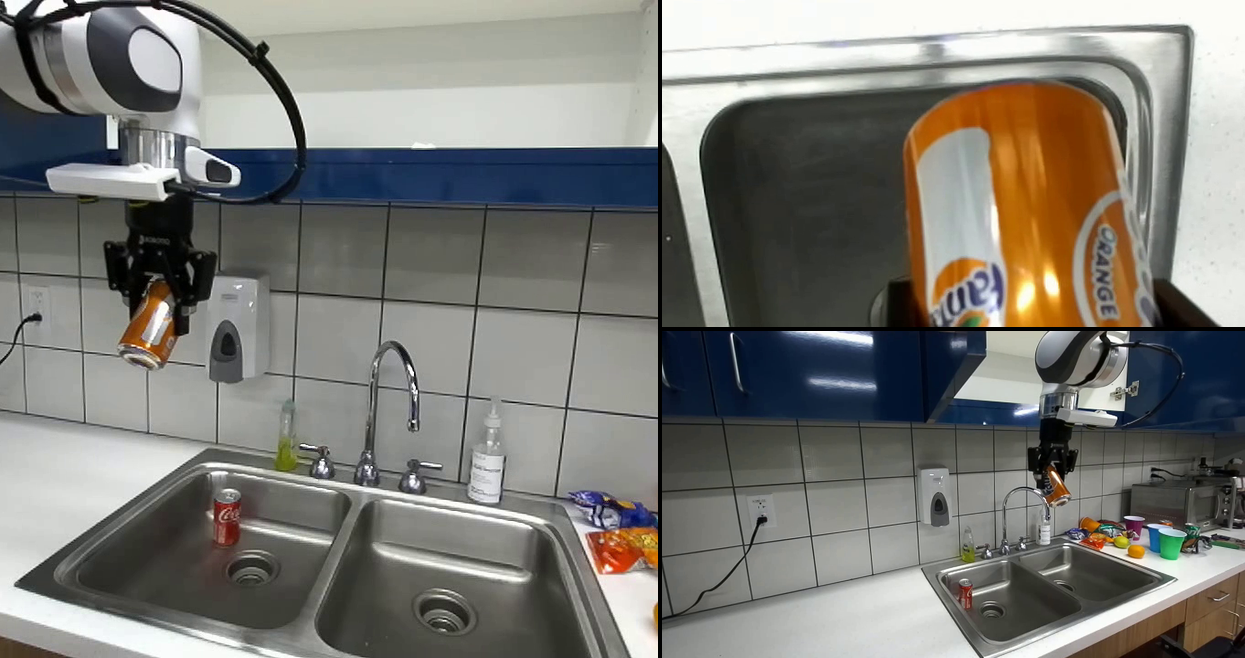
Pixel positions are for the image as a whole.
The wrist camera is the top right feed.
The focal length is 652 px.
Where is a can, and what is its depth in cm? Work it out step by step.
Position in the image: (1018, 198)
Endpoints: (919, 305), (1146, 256)
Size in the image = √((1146 − 919)² + (305 − 256)²) = 232 px
Physical size ≈ 5.2 cm
Depth = focal length × physical size ÷ size in the image = 652 × 5.2 ÷ 232 = 14.6 cm
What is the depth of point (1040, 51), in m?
0.515
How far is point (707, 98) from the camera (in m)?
0.515
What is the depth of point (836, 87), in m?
0.520
